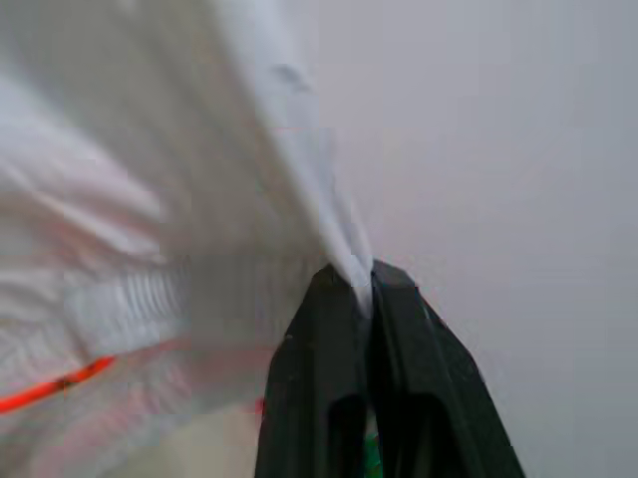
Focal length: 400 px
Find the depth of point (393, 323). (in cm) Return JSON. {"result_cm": 7.0}
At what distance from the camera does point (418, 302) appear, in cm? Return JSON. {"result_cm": 7.5}
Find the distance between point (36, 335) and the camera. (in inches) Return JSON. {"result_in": 4.8}
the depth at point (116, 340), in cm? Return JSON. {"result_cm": 11.6}
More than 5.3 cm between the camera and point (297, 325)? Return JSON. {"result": true}
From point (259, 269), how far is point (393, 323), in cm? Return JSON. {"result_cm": 4.5}
